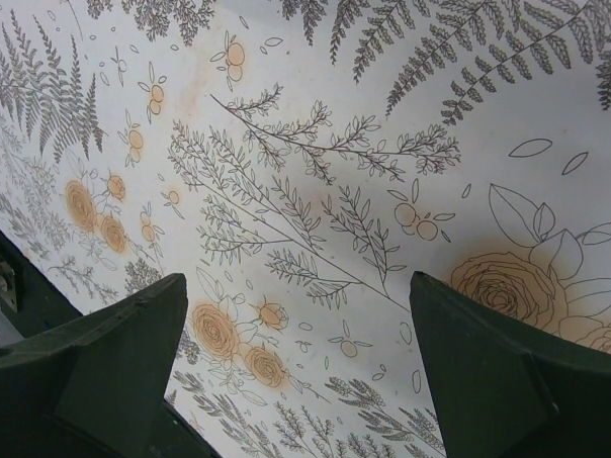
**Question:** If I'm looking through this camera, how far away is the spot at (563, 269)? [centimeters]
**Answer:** 13.4 cm

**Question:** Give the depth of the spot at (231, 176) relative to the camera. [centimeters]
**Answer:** 20.4 cm

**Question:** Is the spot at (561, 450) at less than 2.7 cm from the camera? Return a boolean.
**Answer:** False

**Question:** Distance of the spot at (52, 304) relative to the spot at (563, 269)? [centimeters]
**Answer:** 42.8 cm

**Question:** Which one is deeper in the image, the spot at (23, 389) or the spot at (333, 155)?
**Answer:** The spot at (333, 155)

